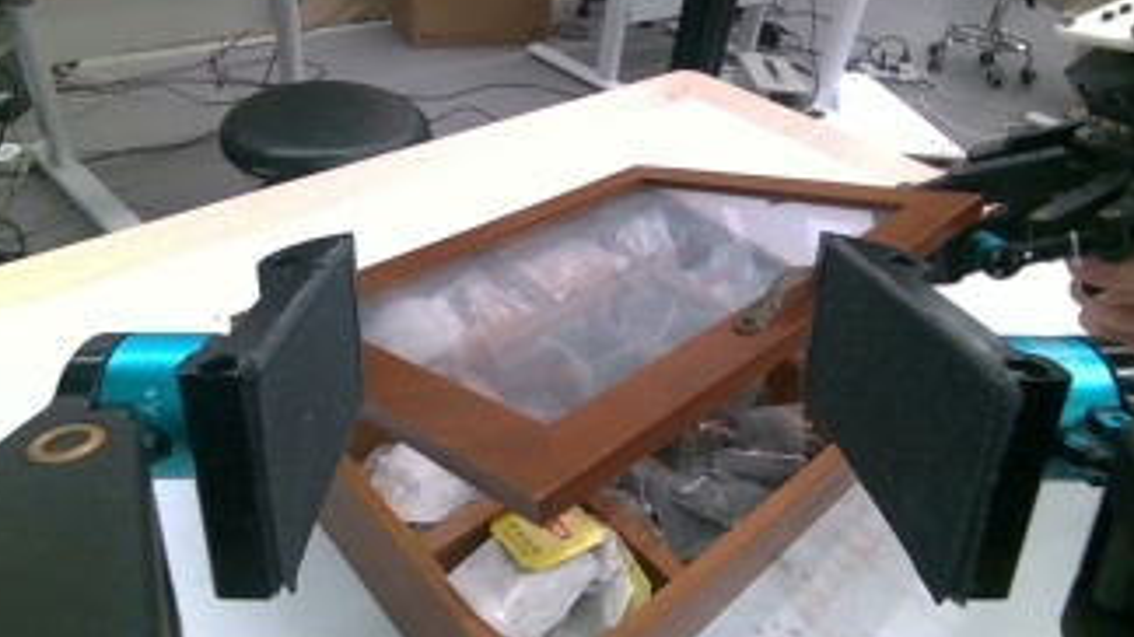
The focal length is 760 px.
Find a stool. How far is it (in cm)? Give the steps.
Position in the image: (309, 127)
Opposite edges: (222, 149), (408, 99)
Size in the image = √((408 - 222)² + (149 - 99)²) = 193 px
Real size ≈ 30.1 cm
Depth = focal length · real size / size in the image = 760 · 30.1 / 193 = 118.5 cm
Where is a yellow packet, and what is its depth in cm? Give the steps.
Position in the image: (540, 547)
Opposite edges: (499, 542), (604, 536)
Size in the image = √((604 - 499)² + (542 - 536)²) = 105 px
Real size ≈ 3.5 cm
Depth = focal length · real size / size in the image = 760 · 3.5 / 105 = 25.3 cm
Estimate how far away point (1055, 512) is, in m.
0.35
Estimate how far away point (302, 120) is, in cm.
112.0
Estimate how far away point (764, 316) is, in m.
0.25
